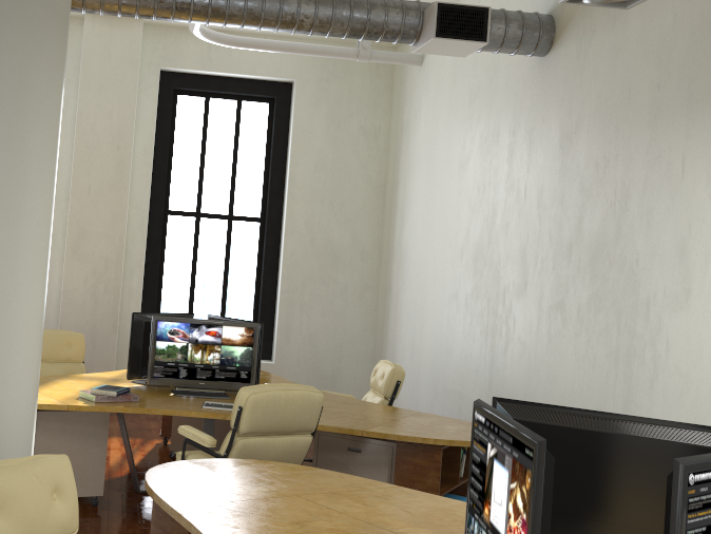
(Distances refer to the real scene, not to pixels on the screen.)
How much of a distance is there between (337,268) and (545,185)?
422 cm

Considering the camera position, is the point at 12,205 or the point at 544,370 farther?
the point at 544,370

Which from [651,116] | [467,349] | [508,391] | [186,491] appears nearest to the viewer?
[186,491]

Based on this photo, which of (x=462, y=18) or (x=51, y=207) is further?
(x=462, y=18)

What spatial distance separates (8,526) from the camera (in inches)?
104

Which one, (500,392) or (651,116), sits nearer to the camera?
(651,116)

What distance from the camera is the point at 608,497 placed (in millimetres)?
3262

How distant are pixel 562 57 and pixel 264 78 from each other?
183 inches

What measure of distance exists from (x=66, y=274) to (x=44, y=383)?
3751 mm

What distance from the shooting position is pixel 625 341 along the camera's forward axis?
6.07 meters

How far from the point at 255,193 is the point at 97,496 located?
1320cm

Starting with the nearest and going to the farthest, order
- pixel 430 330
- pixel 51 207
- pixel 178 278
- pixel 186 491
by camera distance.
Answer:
pixel 186 491
pixel 51 207
pixel 430 330
pixel 178 278

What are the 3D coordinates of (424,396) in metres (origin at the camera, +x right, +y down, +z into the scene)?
(0.64, 1.25, 9.42)

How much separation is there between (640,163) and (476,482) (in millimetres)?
3388

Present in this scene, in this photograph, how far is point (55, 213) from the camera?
1026cm

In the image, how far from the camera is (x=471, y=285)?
848 centimetres

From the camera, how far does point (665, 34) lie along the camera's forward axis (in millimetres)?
5880

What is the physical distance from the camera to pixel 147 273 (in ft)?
35.1

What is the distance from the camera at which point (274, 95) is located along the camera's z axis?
11086mm

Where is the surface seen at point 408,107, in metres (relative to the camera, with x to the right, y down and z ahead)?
(0.57, -1.77, 10.60)

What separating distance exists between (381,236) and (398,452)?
5.35 m

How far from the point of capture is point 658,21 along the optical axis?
595 centimetres

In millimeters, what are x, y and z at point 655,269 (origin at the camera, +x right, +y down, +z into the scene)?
(1687, 9, 5811)
